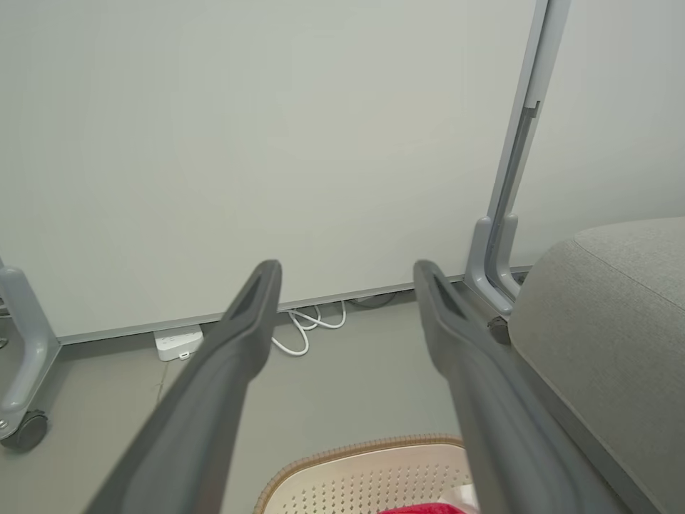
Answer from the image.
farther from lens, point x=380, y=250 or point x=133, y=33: point x=380, y=250
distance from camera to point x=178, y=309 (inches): 29
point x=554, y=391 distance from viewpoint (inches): 21
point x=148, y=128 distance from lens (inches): 22
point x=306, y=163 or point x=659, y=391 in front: point x=659, y=391
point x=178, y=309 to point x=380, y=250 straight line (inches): 18
